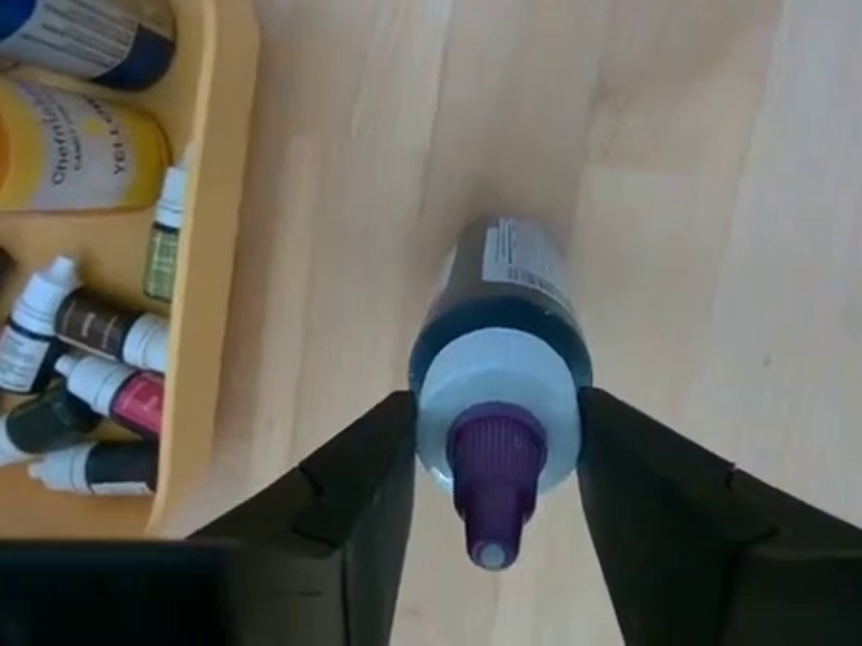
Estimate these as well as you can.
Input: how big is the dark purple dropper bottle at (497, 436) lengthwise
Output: 2.3cm.
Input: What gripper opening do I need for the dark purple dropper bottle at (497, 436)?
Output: 1.2cm.
